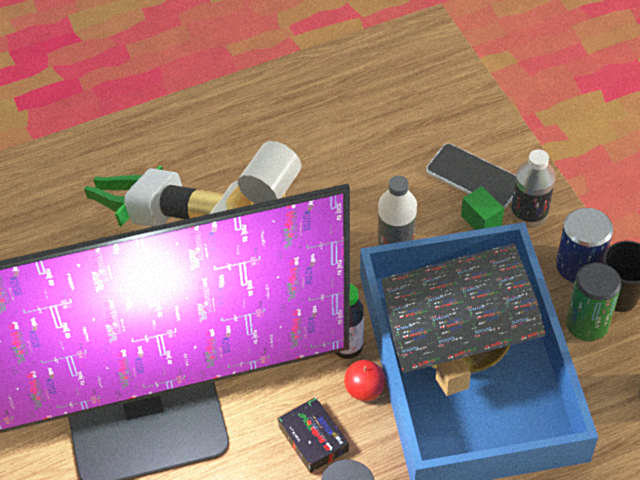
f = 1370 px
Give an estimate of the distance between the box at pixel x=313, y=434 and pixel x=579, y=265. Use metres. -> Looks like 0.49 m.
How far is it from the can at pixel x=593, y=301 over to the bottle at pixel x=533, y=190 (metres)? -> Close to 0.23 m.
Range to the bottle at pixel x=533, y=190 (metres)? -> Its depth is about 2.13 m.
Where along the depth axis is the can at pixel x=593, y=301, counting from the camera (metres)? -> Depth: 1.99 m.
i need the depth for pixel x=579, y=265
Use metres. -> It's about 2.10 m away.
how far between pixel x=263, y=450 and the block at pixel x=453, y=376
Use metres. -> Best guess: 0.30 m.
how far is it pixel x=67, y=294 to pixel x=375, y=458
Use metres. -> 0.54 m
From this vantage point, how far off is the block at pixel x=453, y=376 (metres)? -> Its depth is about 1.94 m.
